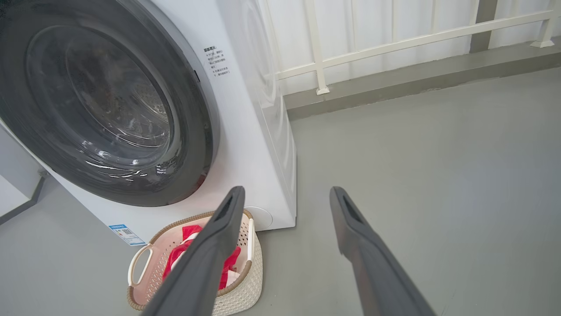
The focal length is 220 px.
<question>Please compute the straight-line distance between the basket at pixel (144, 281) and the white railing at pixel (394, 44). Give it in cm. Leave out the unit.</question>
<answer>148.4</answer>
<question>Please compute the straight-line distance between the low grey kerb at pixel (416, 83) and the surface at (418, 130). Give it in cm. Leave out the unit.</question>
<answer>39.6</answer>
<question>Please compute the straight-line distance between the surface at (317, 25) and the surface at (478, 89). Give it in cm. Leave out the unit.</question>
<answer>85.5</answer>
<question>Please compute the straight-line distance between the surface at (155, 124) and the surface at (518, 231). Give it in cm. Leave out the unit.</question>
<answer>87.1</answer>
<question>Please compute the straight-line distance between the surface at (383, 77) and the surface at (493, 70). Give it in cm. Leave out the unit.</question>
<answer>51.7</answer>
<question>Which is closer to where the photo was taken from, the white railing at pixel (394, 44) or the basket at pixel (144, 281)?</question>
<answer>basket</answer>
